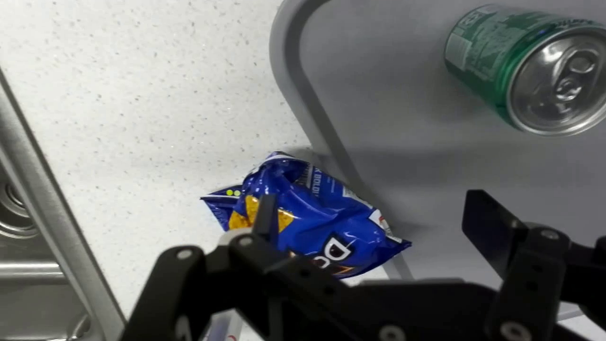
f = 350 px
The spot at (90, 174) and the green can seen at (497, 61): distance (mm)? 342
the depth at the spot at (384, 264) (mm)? 344
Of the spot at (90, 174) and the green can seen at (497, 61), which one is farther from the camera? spot at (90, 174)
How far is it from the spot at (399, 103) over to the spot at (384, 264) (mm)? 163
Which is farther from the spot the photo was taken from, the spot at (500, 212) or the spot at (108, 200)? spot at (108, 200)
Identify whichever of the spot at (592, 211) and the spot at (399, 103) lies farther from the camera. spot at (592, 211)
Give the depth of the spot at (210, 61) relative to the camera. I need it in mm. 270
